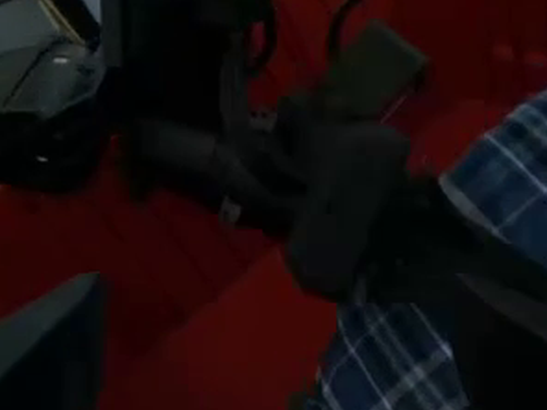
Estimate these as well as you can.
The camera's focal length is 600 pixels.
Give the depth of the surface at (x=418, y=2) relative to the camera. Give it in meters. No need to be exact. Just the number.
0.48
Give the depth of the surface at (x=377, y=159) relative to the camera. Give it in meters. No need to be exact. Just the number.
0.20
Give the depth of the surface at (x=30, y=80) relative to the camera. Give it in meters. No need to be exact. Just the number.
0.29
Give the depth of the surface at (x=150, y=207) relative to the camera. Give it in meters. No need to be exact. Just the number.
0.44
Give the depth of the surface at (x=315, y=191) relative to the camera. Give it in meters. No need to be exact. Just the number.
0.21
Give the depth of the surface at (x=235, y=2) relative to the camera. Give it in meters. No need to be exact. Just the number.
0.23
